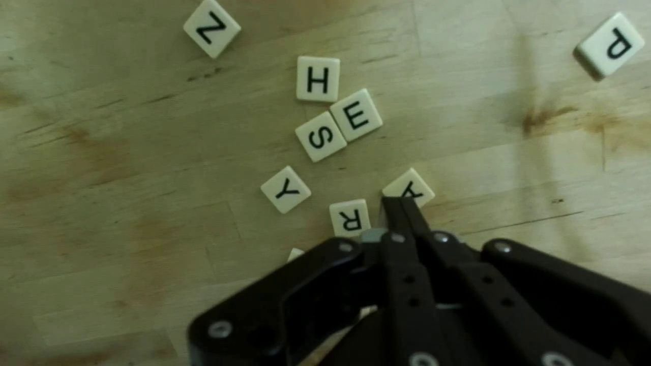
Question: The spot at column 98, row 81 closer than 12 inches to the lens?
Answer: yep

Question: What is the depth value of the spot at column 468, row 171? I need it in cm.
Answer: ~17.9 centimeters

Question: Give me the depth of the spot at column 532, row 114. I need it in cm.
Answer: ~16.8 centimeters

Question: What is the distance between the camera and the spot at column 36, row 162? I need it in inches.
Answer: ~7.7 inches

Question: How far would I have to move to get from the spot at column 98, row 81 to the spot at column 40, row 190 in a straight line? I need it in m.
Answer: ~0.072 meters

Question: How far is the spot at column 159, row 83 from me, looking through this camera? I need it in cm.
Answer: ~17.6 centimeters

